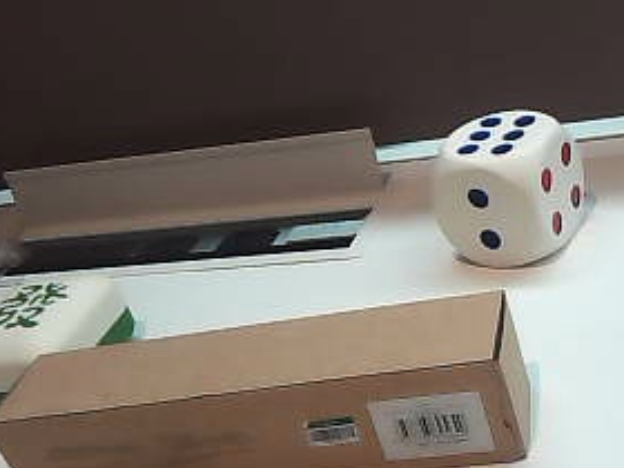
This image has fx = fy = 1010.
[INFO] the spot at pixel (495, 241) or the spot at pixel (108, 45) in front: the spot at pixel (495, 241)
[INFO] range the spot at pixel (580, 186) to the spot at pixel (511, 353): 214 millimeters
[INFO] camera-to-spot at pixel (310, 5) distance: 815 millimeters
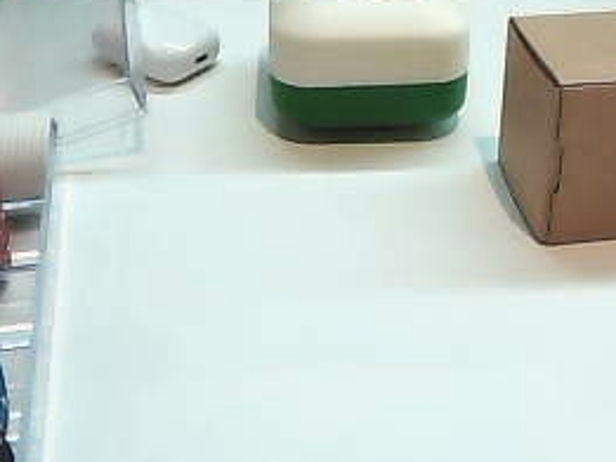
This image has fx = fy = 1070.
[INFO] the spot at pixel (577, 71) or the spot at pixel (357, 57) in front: the spot at pixel (577, 71)
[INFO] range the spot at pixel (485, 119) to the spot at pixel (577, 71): 109 millimeters
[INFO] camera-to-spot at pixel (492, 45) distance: 543 millimeters
